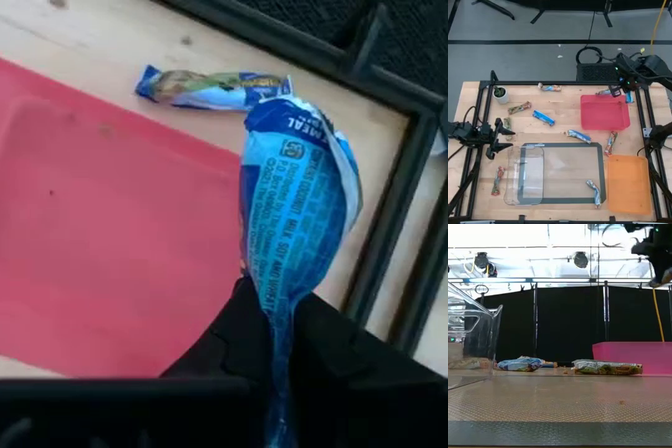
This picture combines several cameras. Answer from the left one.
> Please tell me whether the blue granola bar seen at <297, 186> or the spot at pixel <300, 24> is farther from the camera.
I think the spot at pixel <300, 24>.
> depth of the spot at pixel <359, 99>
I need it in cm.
Its depth is about 36 cm.
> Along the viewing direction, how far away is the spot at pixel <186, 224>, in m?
0.34 m.
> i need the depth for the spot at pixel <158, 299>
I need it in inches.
Maybe 14 in.
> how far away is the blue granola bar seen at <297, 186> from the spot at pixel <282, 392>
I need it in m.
0.04 m or so.
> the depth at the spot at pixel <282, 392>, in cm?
Close to 8 cm.
